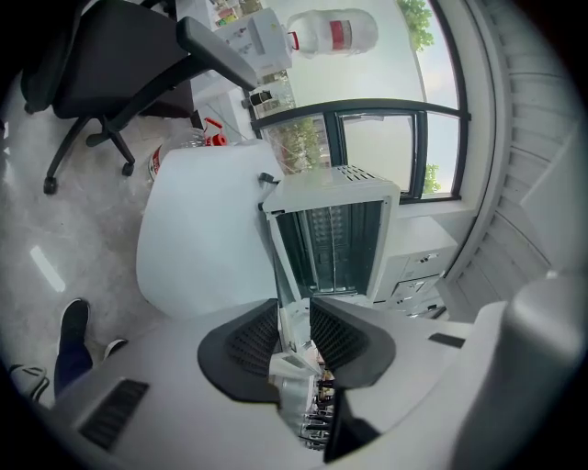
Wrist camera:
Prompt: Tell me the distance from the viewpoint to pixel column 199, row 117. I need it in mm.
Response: ~745mm

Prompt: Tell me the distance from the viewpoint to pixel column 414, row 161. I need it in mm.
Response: ~1035mm

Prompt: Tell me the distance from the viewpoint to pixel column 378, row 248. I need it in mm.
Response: ~290mm

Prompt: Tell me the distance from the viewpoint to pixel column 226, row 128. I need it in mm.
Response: ~809mm

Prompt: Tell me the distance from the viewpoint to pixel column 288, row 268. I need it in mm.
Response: ~354mm

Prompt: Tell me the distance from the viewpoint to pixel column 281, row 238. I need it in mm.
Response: ~312mm

